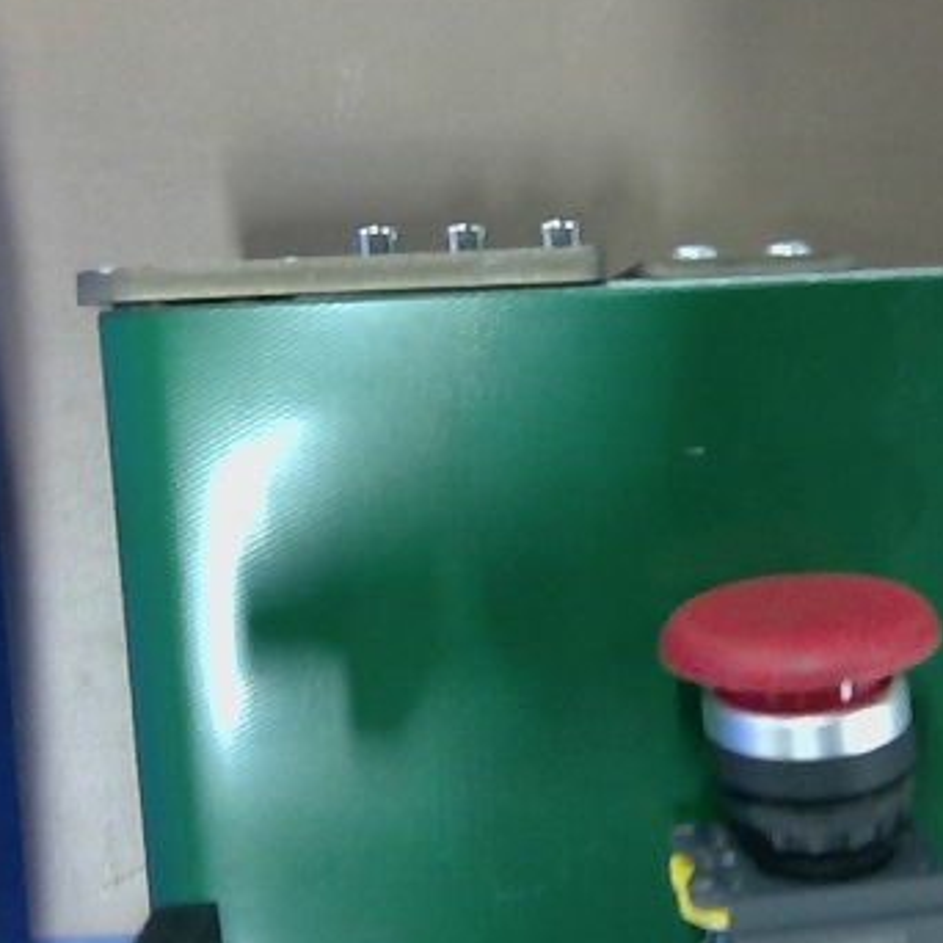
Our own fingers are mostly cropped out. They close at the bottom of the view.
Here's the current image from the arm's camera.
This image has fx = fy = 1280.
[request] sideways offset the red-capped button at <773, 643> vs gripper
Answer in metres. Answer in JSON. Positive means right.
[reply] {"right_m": 0.025}
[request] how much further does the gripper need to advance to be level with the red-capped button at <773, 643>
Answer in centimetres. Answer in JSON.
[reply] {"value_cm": 3.7}
